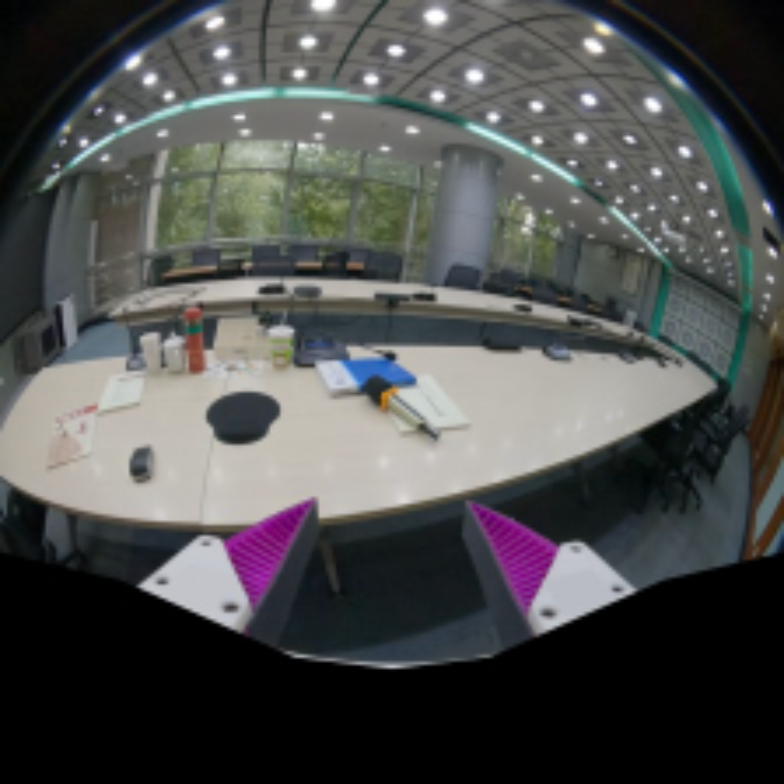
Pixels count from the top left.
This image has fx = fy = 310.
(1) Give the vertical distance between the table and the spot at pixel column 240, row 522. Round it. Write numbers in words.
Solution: zero centimetres
